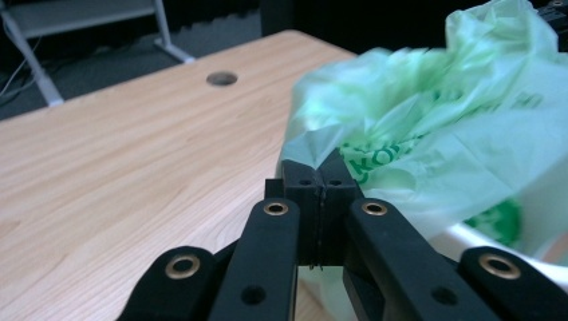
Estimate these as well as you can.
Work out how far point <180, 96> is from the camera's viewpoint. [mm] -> 424 mm.
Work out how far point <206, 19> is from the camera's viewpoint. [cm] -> Point <206, 19> sits about 228.3 cm away.
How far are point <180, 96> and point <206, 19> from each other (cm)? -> Roughly 217.1 cm in a straight line.
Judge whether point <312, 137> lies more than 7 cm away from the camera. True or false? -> True.
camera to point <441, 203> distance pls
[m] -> About 0.108 m from the camera.
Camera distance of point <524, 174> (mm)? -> The depth is 103 mm.
